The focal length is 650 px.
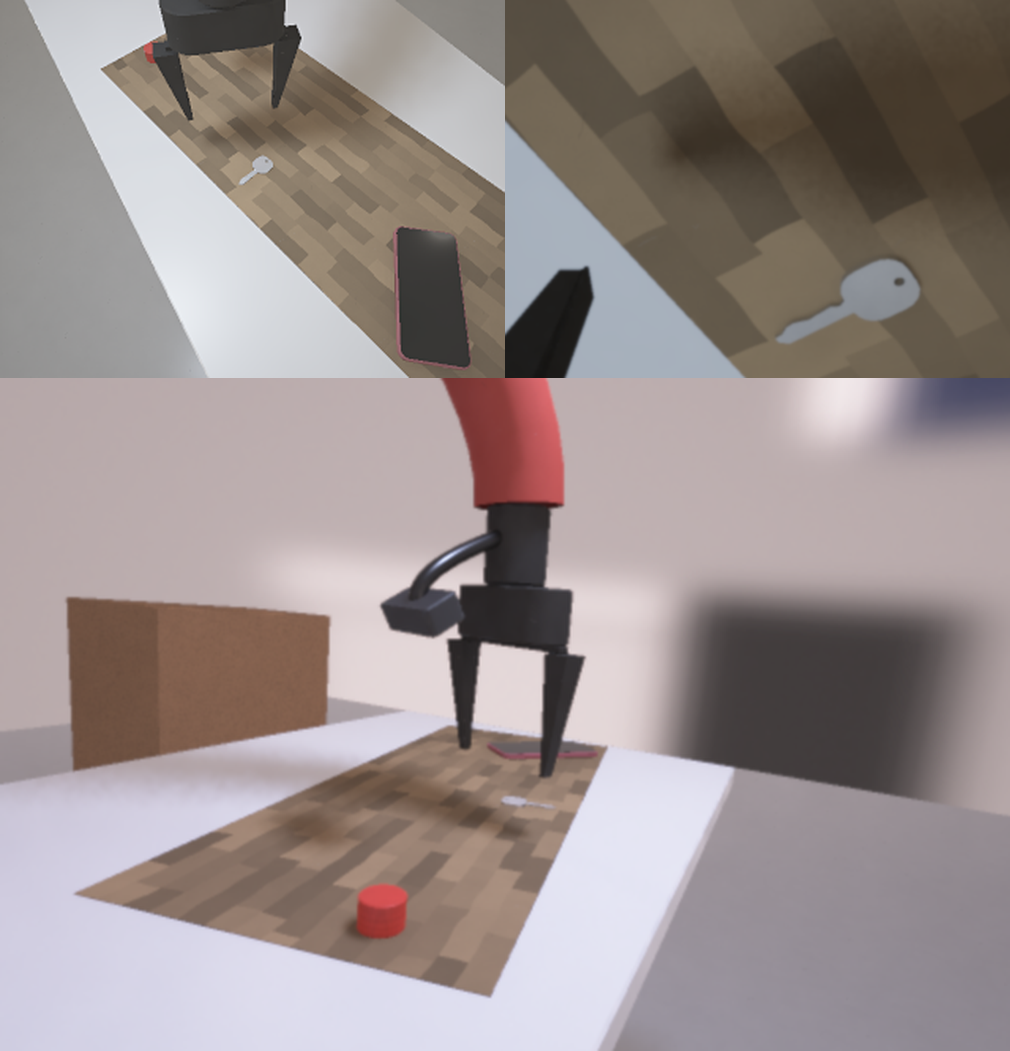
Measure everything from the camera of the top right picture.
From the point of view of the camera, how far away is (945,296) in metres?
0.235

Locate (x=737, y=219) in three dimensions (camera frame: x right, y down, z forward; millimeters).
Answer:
(-6, 10, 217)

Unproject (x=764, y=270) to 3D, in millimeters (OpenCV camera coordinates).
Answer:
(2, 29, 229)

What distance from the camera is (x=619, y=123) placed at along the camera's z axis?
198 mm

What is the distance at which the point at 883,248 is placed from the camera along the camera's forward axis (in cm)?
22.3

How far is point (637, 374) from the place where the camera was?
0.847 feet

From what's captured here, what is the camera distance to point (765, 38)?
18.4cm

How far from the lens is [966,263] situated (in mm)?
226

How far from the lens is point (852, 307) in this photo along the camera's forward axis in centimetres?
23.4

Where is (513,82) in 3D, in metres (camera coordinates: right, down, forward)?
(-0.071, -0.031, 0.192)

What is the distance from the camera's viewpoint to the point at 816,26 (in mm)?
181

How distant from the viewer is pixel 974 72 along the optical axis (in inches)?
7.41
